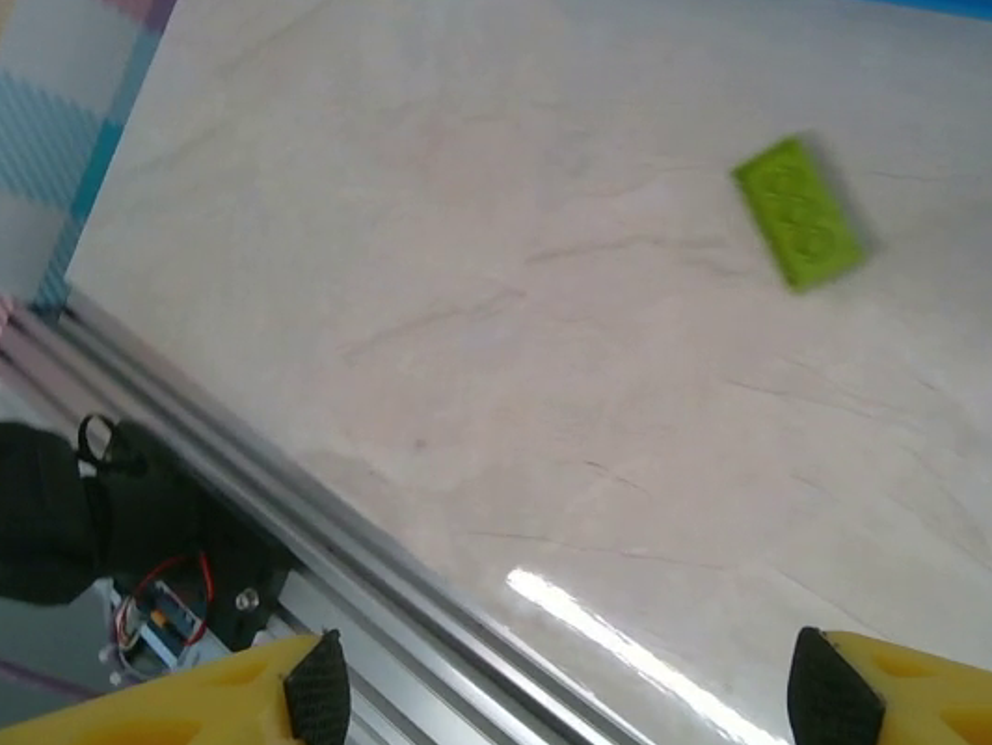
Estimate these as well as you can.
Prompt: Moving the loose green brick near (799, 211) away from the photo's centre by pushing: which side is the pusher on, left or right? Format: JSON
Response: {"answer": "left"}

Prompt: If the loose green brick near (799, 211) were pushed a little toward the left edge of the frame, would it get farther from the centre? Format: JSON
Response: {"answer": "no"}

